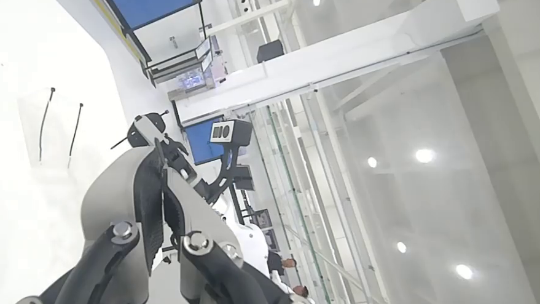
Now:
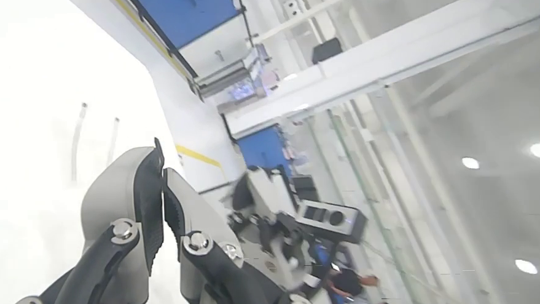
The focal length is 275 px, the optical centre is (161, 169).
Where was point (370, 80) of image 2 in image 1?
[303, 84]
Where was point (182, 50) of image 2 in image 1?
[137, 31]
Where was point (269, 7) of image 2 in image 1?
[223, 0]
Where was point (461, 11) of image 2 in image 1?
[381, 30]
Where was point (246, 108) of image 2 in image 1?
[195, 97]
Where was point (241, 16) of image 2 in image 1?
[197, 6]
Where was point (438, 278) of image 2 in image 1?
[341, 257]
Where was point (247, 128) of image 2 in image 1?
[195, 117]
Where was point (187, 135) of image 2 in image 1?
hidden
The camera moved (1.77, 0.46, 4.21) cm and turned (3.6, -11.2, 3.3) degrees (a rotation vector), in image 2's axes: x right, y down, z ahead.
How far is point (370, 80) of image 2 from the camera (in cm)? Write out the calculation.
Same point in image 1: (303, 84)
Lens distortion: small
With the camera's turn undone = (303, 84) rotated by (-3.6, 11.2, -3.3) degrees = (370, 82)
Parallax in y = 82 - 80 = 2 px, too small to triangulate
Depth by eye: about 334.1 cm
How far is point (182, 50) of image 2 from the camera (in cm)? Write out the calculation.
Same point in image 1: (137, 31)
Lens distortion: small
With the camera's turn undone = (137, 31) rotated by (-3.6, 11.2, -3.3) degrees = (184, 52)
Parallax in x = 184 - 182 = 2 px, too small to triangulate
Depth by eye: about 322.0 cm
